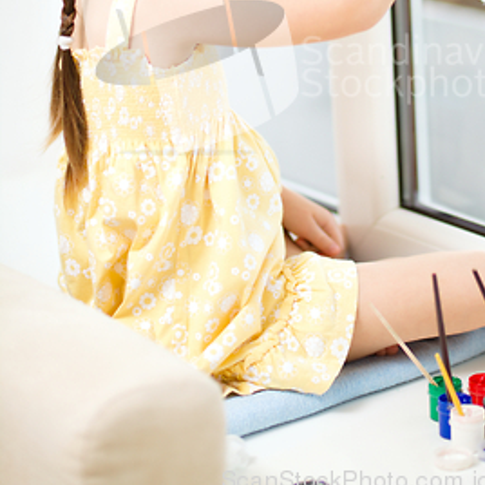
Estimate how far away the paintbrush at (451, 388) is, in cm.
192.0
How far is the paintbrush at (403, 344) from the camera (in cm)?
199.4
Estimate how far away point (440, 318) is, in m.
1.946
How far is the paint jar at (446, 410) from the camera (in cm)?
193.4
